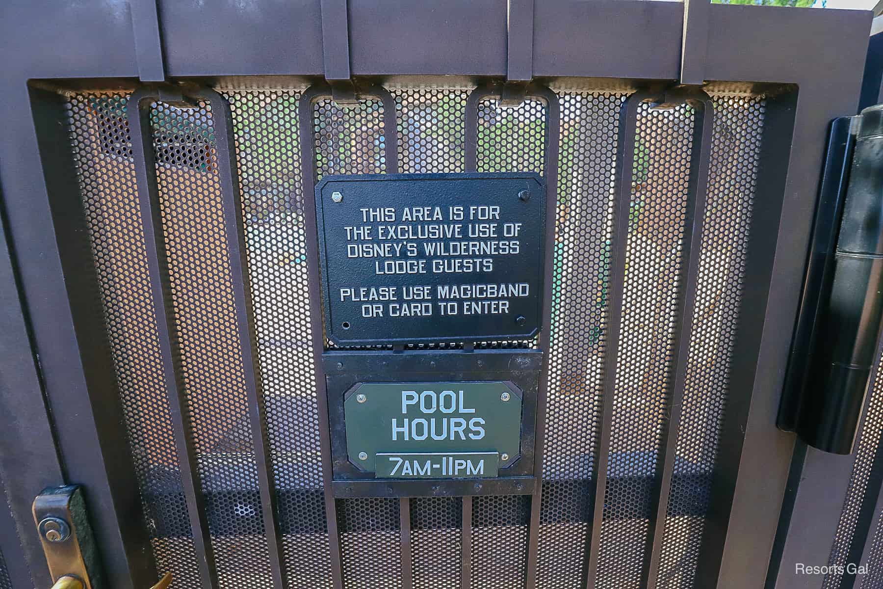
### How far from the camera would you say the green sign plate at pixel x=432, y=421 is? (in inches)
27.0 inches.

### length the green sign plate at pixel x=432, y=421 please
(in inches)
9.3 inches.

